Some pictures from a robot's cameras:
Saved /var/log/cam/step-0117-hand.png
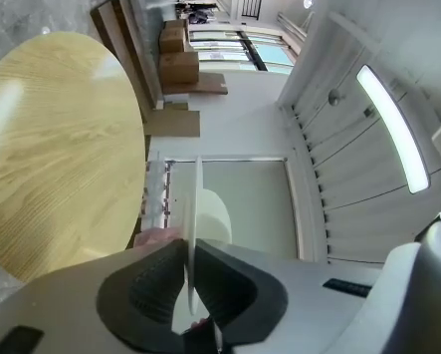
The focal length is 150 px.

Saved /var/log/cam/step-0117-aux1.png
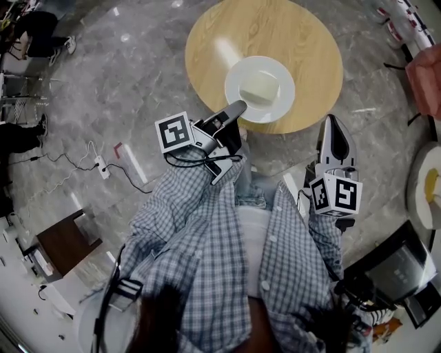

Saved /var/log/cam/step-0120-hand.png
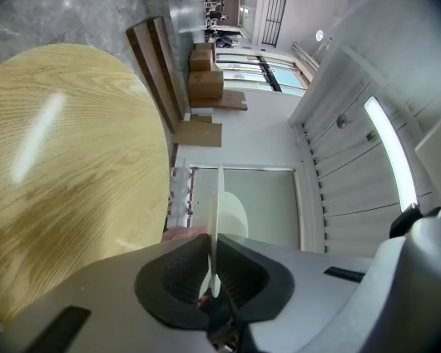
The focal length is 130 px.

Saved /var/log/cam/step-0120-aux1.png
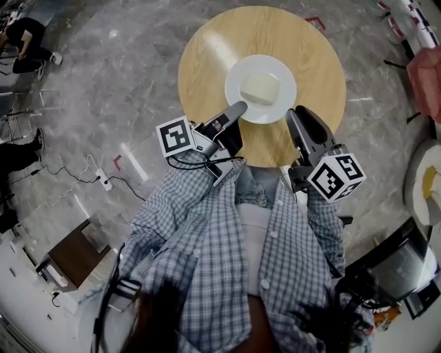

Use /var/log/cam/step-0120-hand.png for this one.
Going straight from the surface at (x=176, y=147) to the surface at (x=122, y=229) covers 2.26 m.
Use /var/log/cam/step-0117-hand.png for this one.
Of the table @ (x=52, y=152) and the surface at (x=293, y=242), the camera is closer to the table @ (x=52, y=152).
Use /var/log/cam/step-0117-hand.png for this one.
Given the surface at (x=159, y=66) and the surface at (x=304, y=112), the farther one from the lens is the surface at (x=304, y=112).
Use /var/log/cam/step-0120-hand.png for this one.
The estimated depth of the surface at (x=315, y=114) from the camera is 2.00 m.
